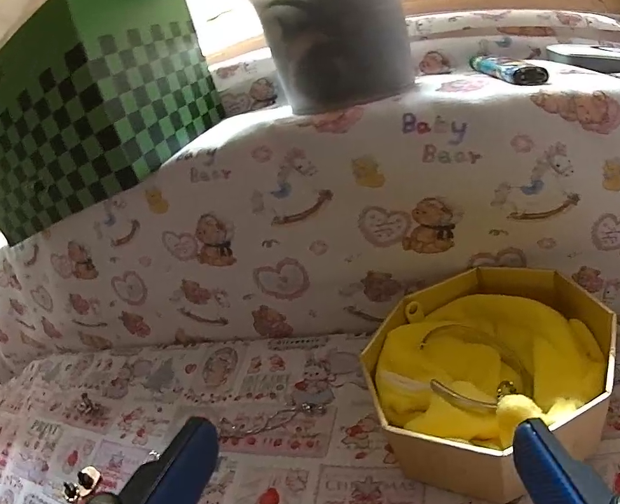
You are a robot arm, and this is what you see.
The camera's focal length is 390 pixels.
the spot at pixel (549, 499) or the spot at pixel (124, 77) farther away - the spot at pixel (124, 77)
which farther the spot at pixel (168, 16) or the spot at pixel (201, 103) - the spot at pixel (201, 103)
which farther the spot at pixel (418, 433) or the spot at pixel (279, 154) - the spot at pixel (279, 154)
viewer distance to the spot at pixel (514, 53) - 222 mm
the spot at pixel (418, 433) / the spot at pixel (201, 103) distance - 259 mm
